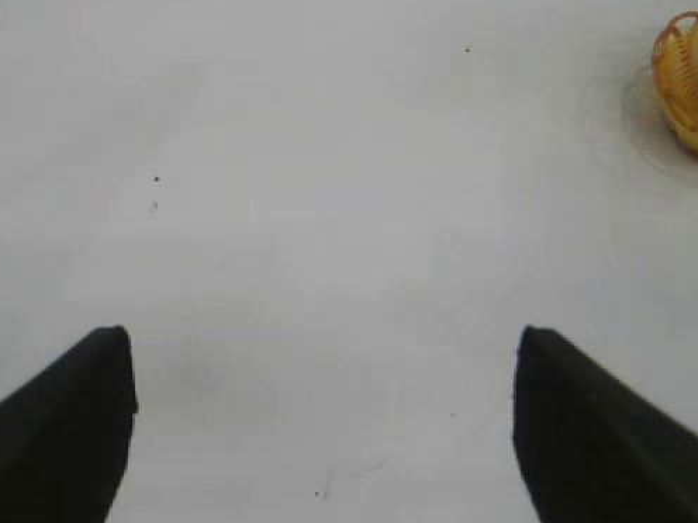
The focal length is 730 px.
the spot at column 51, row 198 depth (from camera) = 41 centimetres
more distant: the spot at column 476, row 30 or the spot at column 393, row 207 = the spot at column 476, row 30
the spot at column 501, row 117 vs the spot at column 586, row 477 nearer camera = the spot at column 586, row 477
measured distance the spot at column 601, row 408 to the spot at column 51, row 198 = 38 centimetres
